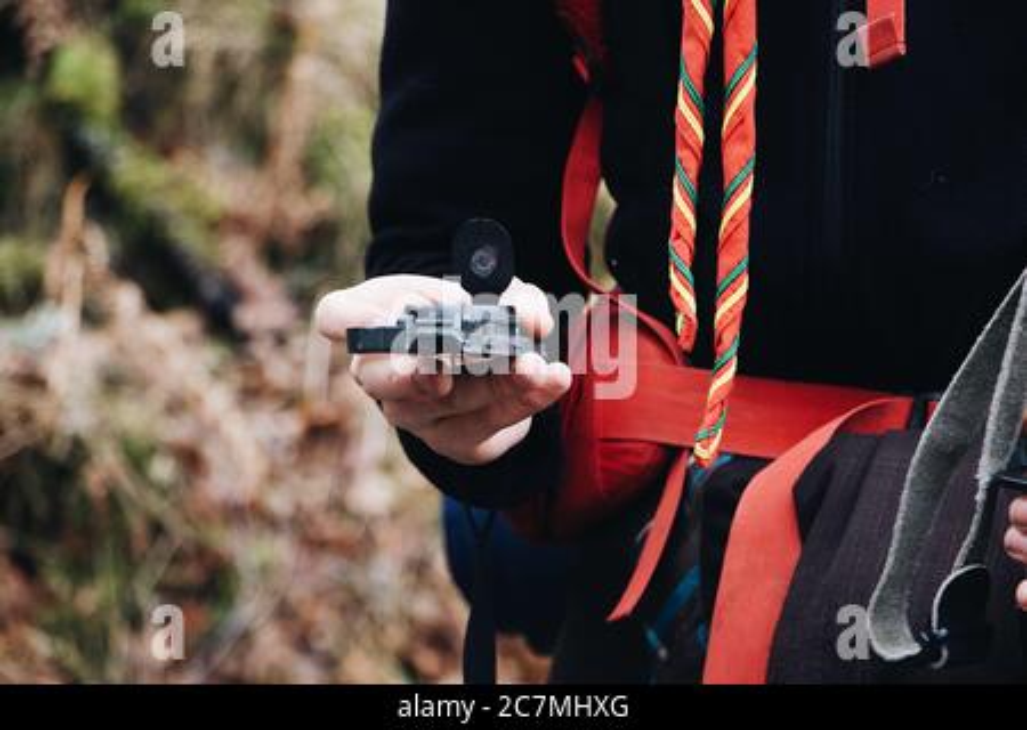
Input: checking depth order, the black handheld device or the spot at (507, 5) nearer the camera?
Output: black handheld device
Input: Depth of the red strap at pixel (751, 409) from the viewer in meters? Digits only.
Output: 1.28
Input: Work out how far the spot at (480, 192) is from the jacket cuff at pixel (500, 471). Answer in meters. Digits only.
Output: 0.18
